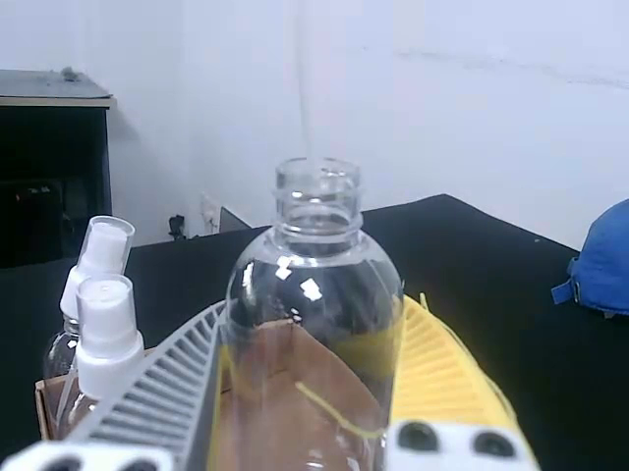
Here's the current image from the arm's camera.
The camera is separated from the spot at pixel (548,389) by 36.5 cm.
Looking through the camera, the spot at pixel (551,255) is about 62.1 cm away.
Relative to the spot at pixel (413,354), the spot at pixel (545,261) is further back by 50.0 cm.
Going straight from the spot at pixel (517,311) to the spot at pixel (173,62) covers 143.1 cm.
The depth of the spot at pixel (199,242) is 53.2 cm.
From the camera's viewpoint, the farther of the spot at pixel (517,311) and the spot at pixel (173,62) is the spot at pixel (173,62).
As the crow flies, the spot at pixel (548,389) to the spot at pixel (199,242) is 38.1 cm.
